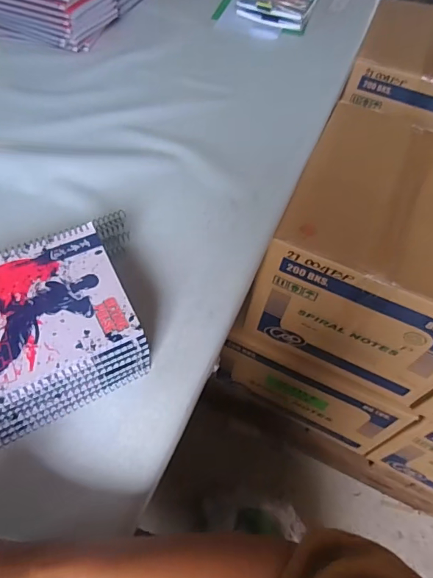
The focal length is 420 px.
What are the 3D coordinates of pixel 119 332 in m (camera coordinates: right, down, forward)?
(-0.087, 0.037, 0.378)

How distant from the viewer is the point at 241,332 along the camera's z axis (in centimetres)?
86.3

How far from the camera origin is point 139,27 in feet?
2.772

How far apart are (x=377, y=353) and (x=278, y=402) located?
345mm

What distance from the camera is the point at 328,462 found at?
3.821 feet

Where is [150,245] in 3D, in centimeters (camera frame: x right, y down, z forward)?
(-8.5, -5.7, 53.2)

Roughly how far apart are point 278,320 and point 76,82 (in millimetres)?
558

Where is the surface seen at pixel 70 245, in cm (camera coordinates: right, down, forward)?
(-15.3, -4.6, 43.3)

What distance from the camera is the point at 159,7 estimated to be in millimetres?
897

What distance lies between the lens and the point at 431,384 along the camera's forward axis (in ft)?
2.363

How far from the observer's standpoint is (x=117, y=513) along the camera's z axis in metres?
0.374

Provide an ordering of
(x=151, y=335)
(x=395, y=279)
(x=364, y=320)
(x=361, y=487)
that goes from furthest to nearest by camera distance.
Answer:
(x=361, y=487) > (x=364, y=320) > (x=395, y=279) > (x=151, y=335)

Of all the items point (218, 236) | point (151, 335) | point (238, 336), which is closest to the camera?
point (151, 335)

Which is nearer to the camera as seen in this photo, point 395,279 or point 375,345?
point 395,279

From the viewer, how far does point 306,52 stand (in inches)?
31.41

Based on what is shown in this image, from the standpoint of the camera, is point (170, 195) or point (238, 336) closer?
point (170, 195)

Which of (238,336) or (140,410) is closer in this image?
(140,410)

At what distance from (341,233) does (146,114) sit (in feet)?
1.196

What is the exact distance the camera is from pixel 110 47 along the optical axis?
0.795 meters

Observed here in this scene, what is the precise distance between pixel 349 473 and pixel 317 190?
2.584 ft

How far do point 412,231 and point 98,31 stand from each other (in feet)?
2.354

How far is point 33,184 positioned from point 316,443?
0.938 meters

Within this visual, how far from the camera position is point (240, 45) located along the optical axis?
83.2cm
